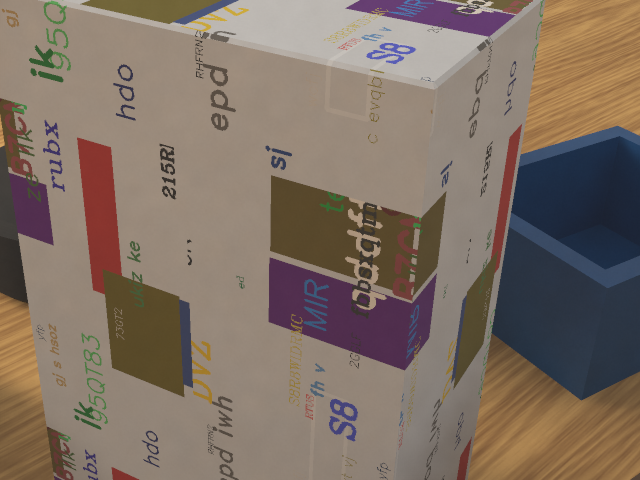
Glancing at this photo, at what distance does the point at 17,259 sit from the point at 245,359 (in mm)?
169

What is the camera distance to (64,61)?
19.3 centimetres

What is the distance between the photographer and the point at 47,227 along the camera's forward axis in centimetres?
21.9

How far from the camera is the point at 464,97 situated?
0.562 feet

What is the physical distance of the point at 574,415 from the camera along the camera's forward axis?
31.7cm

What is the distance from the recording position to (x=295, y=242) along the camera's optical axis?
0.18 meters

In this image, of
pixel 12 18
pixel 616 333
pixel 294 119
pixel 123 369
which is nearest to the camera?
pixel 294 119

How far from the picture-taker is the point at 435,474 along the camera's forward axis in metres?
0.24

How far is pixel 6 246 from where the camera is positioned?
1.129 feet

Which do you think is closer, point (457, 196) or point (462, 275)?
point (457, 196)

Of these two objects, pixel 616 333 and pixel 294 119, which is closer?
pixel 294 119

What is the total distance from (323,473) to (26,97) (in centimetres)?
10.5

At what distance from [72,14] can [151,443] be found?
0.357 ft

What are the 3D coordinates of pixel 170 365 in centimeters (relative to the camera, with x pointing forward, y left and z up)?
(22.0, 3.5, -2.9)

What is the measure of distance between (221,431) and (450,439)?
0.198 feet

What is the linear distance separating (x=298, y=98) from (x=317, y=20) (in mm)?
22

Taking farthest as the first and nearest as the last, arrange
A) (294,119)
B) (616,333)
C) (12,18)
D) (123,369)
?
(616,333), (123,369), (12,18), (294,119)

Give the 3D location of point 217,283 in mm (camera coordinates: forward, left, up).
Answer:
(200, 22, -9)

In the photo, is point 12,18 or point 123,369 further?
point 123,369

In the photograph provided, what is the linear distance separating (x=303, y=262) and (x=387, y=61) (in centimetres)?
4.5

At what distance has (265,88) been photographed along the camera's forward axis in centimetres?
17.2

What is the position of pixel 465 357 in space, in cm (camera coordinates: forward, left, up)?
(23.1, -3.6, -2.9)

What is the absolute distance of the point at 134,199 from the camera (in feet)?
0.66
